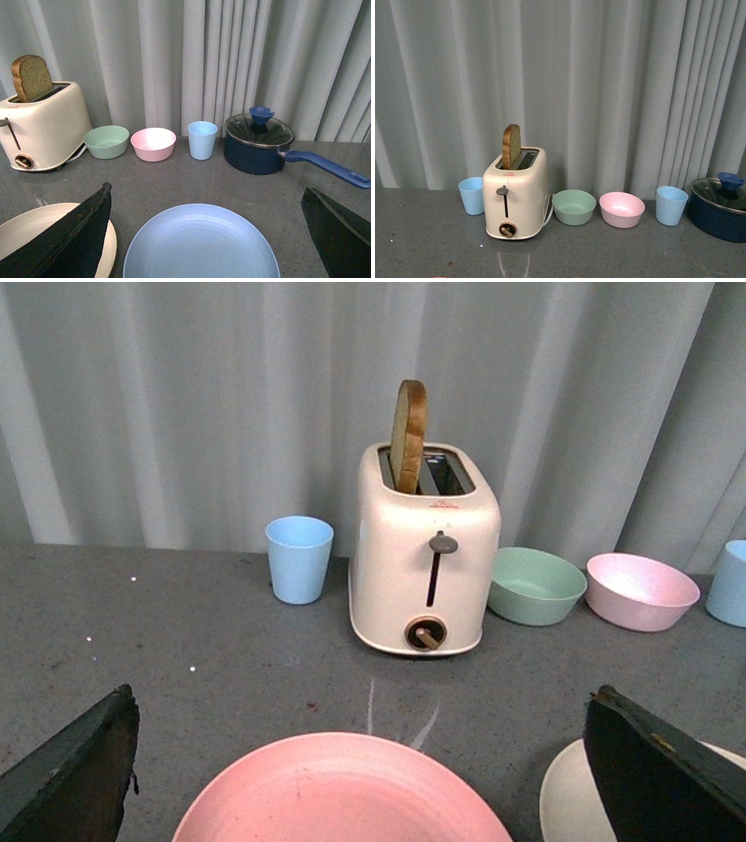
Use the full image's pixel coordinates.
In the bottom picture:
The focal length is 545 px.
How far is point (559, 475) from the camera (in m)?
0.704
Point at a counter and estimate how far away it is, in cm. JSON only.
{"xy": [80, 625], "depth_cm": 59.3}
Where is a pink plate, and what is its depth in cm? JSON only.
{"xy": [344, 830], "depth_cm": 39.2}
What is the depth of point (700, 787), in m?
0.073
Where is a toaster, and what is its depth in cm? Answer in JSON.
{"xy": [423, 550], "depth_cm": 48.4}
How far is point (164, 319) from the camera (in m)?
0.599
